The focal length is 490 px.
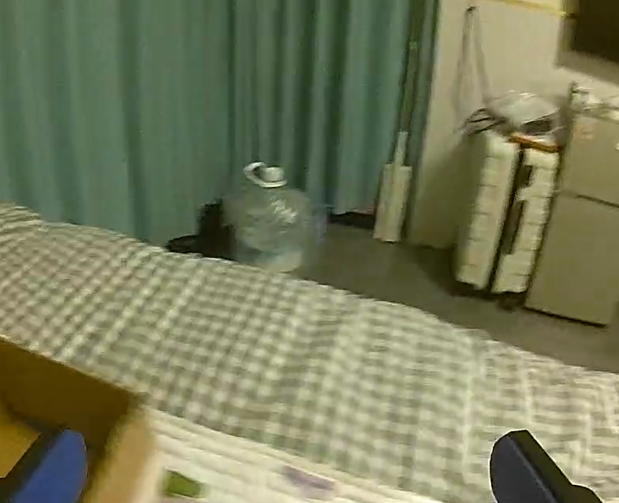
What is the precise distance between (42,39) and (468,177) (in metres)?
1.608

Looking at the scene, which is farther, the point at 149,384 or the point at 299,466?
the point at 149,384

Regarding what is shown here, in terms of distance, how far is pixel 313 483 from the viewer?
1.132 feet

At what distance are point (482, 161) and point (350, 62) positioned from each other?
76.4 cm

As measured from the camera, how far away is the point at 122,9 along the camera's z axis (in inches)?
53.73

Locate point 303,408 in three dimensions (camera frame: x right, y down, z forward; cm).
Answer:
(-0.4, 13.3, 39.7)

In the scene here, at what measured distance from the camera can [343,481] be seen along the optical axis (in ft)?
1.141

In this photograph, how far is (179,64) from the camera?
1.774m

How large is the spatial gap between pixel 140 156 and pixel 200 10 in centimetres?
69.5

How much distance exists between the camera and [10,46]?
1.012m

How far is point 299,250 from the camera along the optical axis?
176.4 cm

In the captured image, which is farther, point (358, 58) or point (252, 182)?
point (358, 58)

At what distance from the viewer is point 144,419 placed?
284 millimetres

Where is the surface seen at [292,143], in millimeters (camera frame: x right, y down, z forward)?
(-81, -517, 2302)

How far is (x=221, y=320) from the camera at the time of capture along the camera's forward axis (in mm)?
493

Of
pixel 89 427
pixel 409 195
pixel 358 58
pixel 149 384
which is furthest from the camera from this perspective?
pixel 409 195

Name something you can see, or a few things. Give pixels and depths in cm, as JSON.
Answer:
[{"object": "checked bedspread", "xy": [291, 342], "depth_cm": 47.3}]

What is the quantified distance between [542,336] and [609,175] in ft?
2.134
